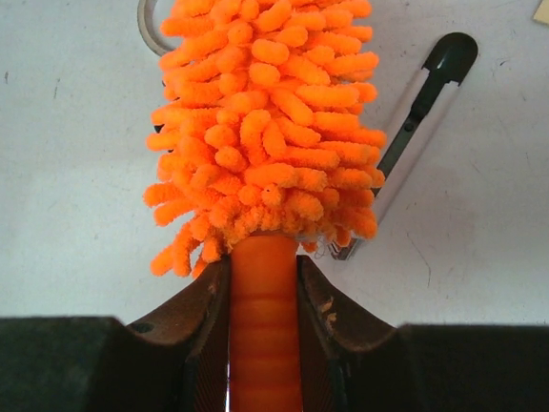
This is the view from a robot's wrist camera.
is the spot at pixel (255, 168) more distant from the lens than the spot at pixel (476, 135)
No

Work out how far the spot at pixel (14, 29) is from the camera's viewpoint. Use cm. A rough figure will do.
34 centimetres

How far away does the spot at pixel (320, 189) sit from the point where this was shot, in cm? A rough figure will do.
13 centimetres

